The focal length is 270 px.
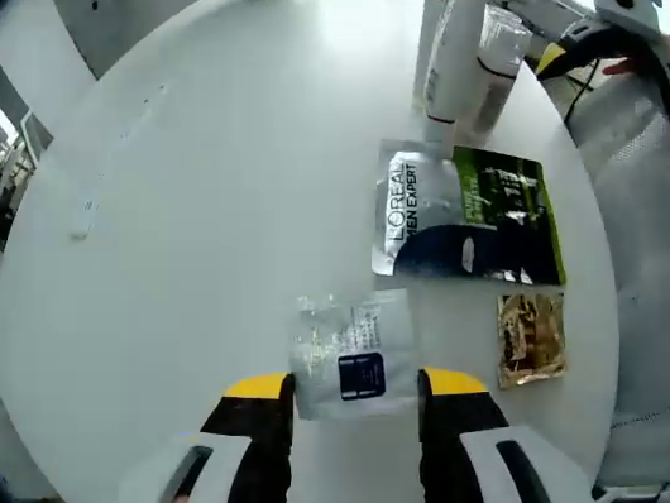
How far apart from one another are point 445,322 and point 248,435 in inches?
5.29

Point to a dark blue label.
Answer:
(352,362)

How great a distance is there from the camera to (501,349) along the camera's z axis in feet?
0.473

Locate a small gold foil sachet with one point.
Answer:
(531, 338)

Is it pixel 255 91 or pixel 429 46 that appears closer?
pixel 429 46

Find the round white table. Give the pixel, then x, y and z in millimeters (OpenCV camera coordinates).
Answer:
[190, 200], at (-130, -45, 212)

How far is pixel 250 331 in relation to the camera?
0.166 m

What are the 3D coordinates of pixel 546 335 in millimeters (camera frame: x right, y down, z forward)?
(152, 61, 141)

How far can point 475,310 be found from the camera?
156 mm

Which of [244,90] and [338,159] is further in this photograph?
[244,90]

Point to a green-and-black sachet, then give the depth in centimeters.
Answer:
(512, 215), 17.5 centimeters

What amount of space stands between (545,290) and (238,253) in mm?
232

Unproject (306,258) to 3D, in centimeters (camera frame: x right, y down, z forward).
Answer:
(-1.9, 0.5, 18.1)

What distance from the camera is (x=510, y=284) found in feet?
0.521

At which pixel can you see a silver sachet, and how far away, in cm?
(412, 210), 18.3 cm

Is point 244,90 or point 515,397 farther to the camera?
point 244,90

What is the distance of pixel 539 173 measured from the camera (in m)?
0.188

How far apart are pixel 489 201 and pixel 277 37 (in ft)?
1.346

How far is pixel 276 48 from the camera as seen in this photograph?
1.016 ft

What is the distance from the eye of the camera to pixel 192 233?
198 mm

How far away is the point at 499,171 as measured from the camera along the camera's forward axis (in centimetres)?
19.0

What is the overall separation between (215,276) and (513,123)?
0.322 meters
